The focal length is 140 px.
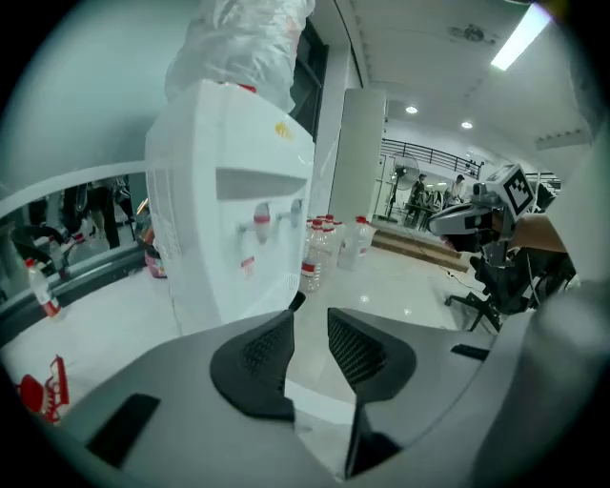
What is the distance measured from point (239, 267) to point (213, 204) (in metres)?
0.134

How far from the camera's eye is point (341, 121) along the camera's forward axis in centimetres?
118.9

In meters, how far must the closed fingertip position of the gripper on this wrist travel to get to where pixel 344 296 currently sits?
0.985

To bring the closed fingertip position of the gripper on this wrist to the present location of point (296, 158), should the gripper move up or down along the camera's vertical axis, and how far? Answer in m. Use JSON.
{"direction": "up", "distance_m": 0.227}

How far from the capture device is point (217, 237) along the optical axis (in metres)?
0.166

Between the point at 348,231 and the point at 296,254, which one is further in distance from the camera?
the point at 348,231

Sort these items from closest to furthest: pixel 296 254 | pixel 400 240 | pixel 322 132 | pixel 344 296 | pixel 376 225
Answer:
pixel 296 254 < pixel 344 296 < pixel 322 132 < pixel 400 240 < pixel 376 225

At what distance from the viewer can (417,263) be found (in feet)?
5.218

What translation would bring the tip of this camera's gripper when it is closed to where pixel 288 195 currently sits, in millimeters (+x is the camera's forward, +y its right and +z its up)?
(224, -51, 161)

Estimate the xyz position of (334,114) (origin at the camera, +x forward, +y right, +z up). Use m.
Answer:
(1.182, 0.284, 1.291)

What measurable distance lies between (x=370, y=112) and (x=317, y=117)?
1.745 ft

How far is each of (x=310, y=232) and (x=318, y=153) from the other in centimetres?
97.5

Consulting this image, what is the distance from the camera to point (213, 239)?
0.529ft

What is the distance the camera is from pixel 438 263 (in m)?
1.597

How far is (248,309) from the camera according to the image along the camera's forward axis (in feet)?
0.942

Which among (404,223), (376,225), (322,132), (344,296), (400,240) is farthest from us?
(404,223)

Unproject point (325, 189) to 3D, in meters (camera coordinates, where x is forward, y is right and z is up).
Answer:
(1.452, 0.202, 0.542)

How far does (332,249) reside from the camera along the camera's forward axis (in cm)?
110.6

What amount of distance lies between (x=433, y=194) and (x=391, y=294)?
248.6 centimetres

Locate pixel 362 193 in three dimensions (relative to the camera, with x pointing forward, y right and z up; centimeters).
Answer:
(135.0, 56.5, 48.1)

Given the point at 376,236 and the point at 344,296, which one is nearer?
the point at 344,296

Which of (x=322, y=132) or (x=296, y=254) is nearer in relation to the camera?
(x=296, y=254)

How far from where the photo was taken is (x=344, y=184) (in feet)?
4.548

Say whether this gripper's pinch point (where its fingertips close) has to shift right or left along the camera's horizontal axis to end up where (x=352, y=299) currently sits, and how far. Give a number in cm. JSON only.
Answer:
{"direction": "right", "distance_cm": 32.0}

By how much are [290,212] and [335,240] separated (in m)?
0.813

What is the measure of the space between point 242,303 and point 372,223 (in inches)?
98.82

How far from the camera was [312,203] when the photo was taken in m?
1.550
